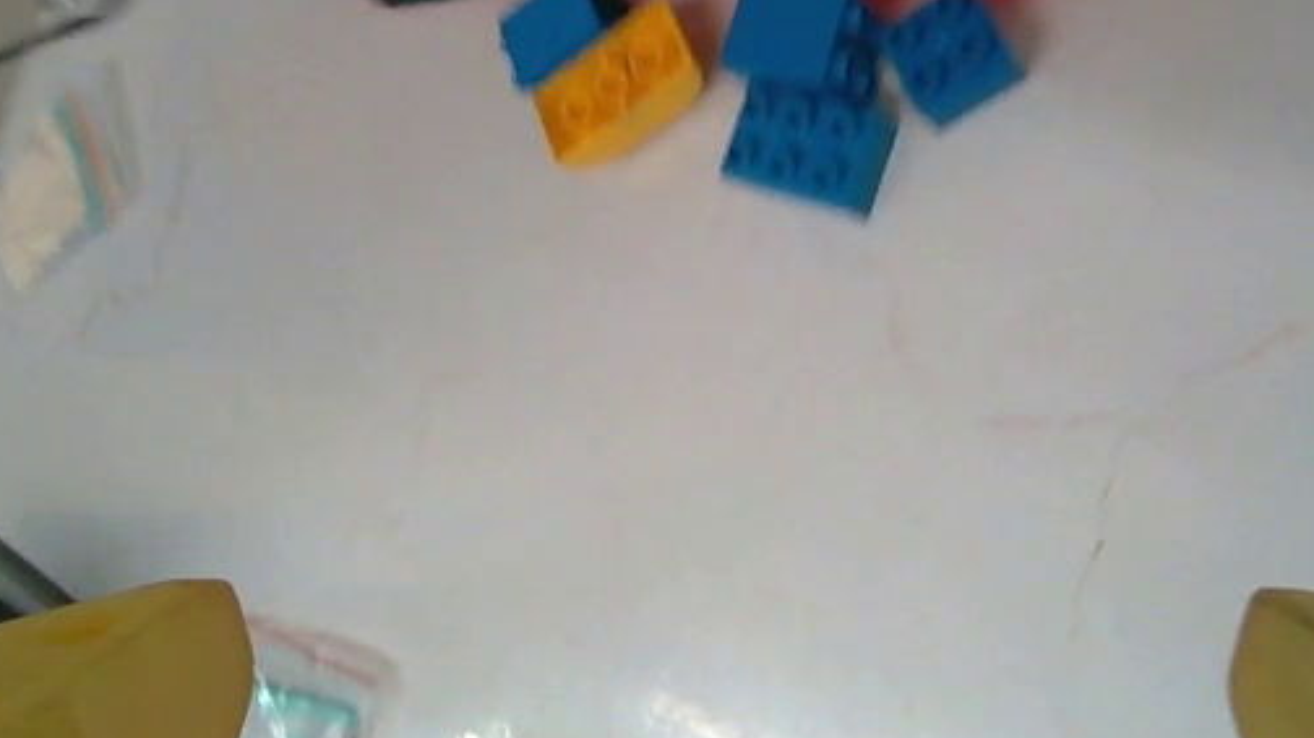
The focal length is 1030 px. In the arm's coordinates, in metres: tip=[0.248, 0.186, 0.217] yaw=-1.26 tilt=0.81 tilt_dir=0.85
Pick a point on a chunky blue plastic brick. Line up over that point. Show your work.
Chunky blue plastic brick: at (804, 144)
Where the gripper would land: (1107, 536)
Gap right in the picture ≈ -0.081 m
Gap up in the picture ≈ 0.117 m
Picture right, in the arm's axes = (cos(yaw), sin(yaw)) = (cos(-1.26), sin(-1.26)) = (0.306, -0.952)
Picture up, in the arm's axes = (-sin(yaw), cos(yaw)) = (0.952, 0.306)
Move = gap right * picture right + gap up * picture up = -0.081 * (0.306, -0.952) + 0.117 * (0.952, 0.306) = (0.087, 0.113) m
Target = tip + move = (0.248, 0.186) + (0.087, 0.113) = (0.335, 0.299) m
Distance to move = sqrt(0.087^2 + 0.113^2) = 0.143 m
Lined up before the move (within 0.02 m)? 0.143 >= 0.02, so no
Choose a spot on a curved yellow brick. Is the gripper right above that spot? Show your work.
Curved yellow brick: at (637, 79)
Where the gripper would land: (1107, 536)
Gap right in the picture ≈ -0.142 m
Gap up in the picture ≈ 0.150 m
Picture right, in the arm's axes = (cos(yaw), sin(yaw)) = (cos(-1.26), sin(-1.26)) = (0.306, -0.952)
Picture up, in the arm's axes = (-sin(yaw), cos(yaw)) = (0.952, 0.306)
Move = gap right * picture right + gap up * picture up = -0.142 * (0.306, -0.952) + 0.150 * (0.952, 0.306) = (0.099, 0.181) m
Target = tip + move = (0.248, 0.186) + (0.099, 0.181) = (0.347, 0.367) m
Distance to move = sqrt(0.099^2 + 0.181^2) = 0.206 m
Lined up (within 0.02 m)? 0.206 >= 0.02, so no
